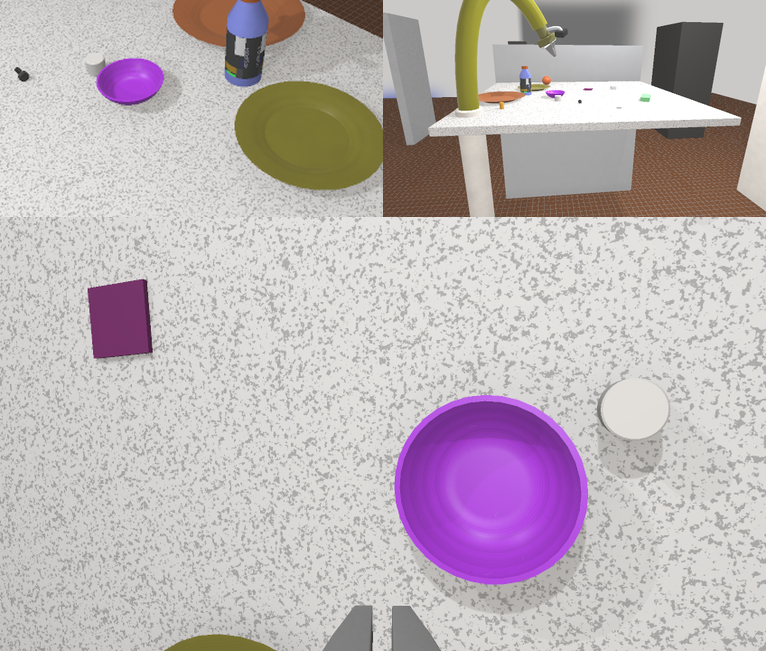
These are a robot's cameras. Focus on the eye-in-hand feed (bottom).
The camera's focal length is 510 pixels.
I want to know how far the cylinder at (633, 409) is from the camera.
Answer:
approx. 22.8 cm
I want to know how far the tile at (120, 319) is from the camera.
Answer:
approx. 34.3 cm
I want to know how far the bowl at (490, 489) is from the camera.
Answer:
approx. 27.1 cm
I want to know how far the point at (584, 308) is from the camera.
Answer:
approx. 25.4 cm
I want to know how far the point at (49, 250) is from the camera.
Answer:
approx. 36.3 cm
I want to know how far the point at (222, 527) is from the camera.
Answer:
approx. 33.3 cm
